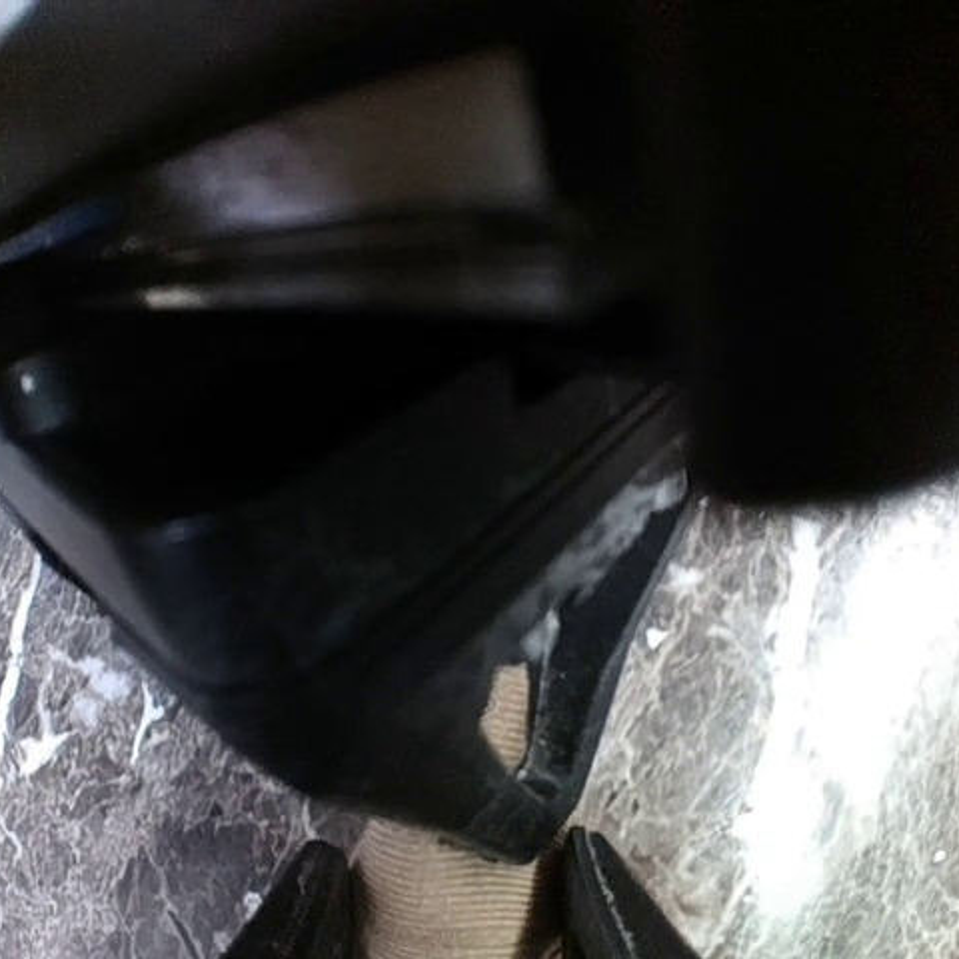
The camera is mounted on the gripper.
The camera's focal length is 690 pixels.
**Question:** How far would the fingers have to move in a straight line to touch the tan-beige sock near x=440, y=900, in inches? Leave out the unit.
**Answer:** 0.5

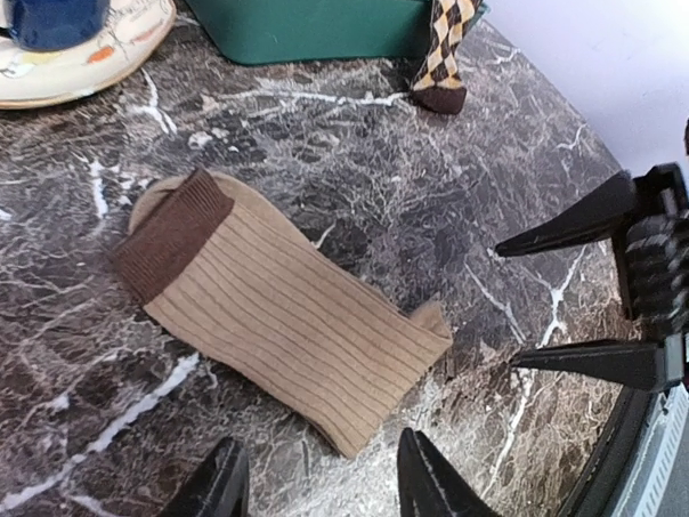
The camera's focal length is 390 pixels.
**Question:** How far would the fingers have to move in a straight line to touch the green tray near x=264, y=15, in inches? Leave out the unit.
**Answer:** 10.1

